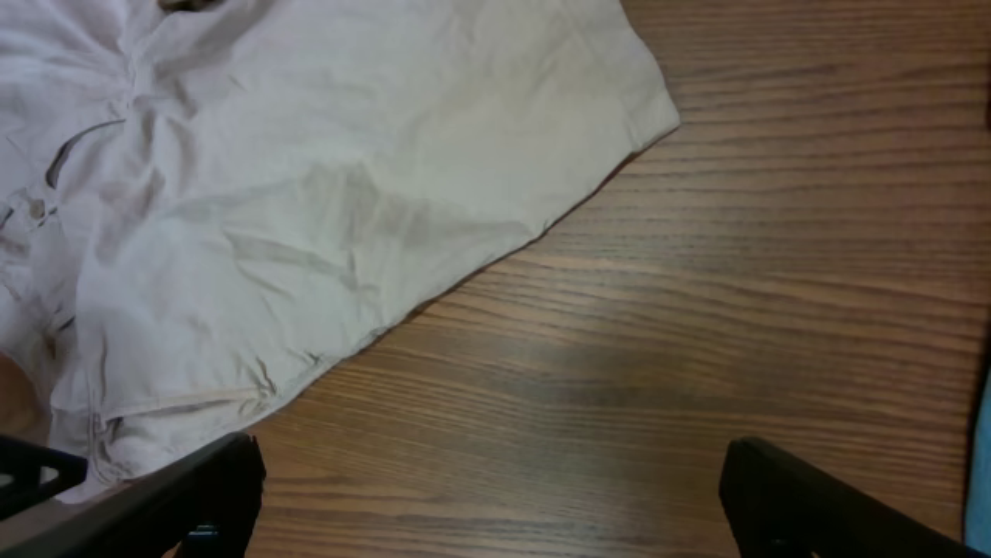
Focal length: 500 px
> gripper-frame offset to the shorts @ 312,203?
0.130 m to the left; 0.031 m down; 0.276 m forward.
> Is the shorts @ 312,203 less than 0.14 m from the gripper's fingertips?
Nope.
